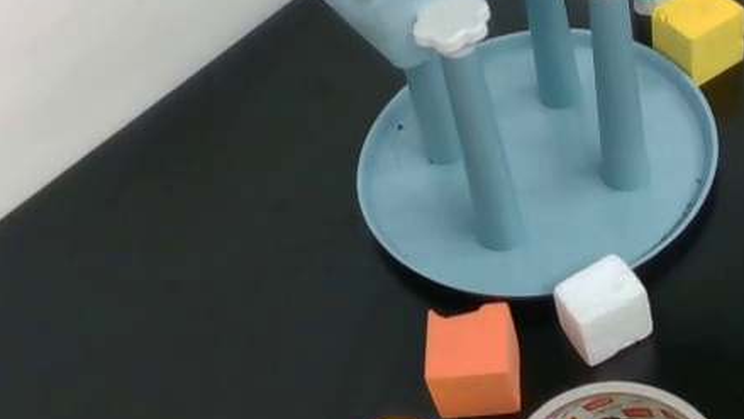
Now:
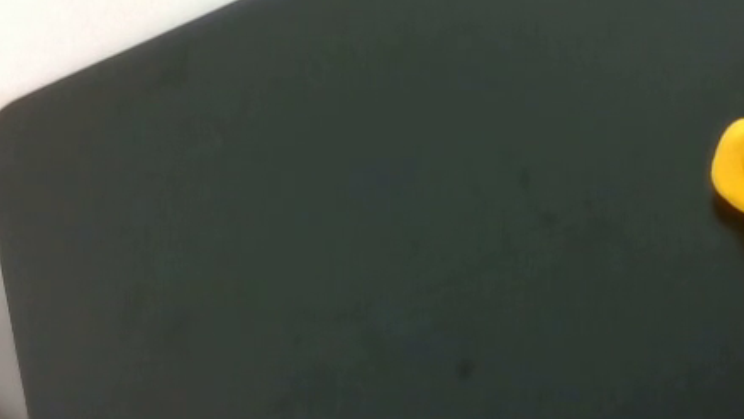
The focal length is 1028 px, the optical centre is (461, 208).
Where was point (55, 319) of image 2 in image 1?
out of view
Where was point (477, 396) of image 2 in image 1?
out of view
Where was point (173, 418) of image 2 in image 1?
out of view
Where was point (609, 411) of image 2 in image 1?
out of view
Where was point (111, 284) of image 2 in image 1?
out of view
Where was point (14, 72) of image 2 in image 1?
out of view
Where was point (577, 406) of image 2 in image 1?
out of view
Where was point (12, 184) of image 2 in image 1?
out of view
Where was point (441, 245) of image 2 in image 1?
out of view
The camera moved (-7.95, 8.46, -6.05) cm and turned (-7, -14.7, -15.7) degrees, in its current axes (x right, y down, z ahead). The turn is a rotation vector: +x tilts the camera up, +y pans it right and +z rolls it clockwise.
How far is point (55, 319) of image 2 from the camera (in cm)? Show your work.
Same point in image 1: out of view, so can't triangulate
Estimated depth ≈ 53.1 cm
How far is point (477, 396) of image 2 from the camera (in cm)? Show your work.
Same point in image 1: out of view, so can't triangulate
Estimated depth ≈ 46.0 cm
